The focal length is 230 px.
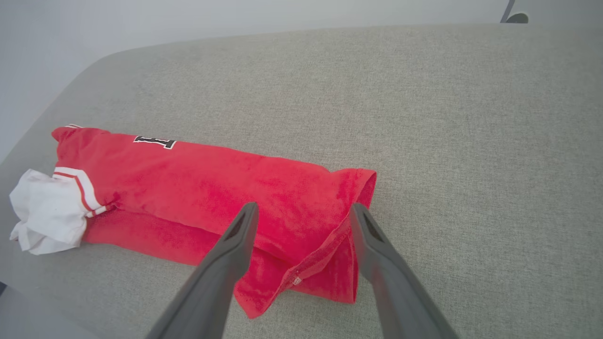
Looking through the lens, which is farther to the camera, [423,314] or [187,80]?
[187,80]

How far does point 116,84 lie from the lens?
1.395 feet

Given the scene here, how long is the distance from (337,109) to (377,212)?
0.125 metres

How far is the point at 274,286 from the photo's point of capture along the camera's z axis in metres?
0.174

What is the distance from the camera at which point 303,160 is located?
24.2 cm

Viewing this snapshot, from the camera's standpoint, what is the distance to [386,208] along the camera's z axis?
204 mm

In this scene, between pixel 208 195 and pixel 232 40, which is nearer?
pixel 208 195

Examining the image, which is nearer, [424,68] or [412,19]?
[424,68]

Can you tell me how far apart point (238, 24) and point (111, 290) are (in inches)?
24.54

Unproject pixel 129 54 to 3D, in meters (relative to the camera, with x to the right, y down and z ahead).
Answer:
(-0.386, -0.256, 0.512)

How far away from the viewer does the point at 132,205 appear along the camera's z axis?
23.9 cm

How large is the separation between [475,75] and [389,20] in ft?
1.093

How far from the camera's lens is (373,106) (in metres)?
0.260

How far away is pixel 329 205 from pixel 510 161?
6.72 inches

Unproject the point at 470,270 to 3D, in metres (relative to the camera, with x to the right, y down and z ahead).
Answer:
(0.127, 0.077, 0.172)

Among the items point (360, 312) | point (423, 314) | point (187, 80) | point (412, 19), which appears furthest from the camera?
point (412, 19)

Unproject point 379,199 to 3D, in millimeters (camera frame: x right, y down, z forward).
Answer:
(70, 28, 208)

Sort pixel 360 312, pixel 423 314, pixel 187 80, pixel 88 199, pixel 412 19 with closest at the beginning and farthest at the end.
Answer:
pixel 423 314, pixel 360 312, pixel 88 199, pixel 187 80, pixel 412 19

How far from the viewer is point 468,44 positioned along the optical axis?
29.4 cm

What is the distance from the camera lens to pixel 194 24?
2.059 feet

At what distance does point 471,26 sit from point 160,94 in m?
0.464

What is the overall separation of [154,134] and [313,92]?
0.223 metres

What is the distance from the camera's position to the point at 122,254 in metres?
0.248
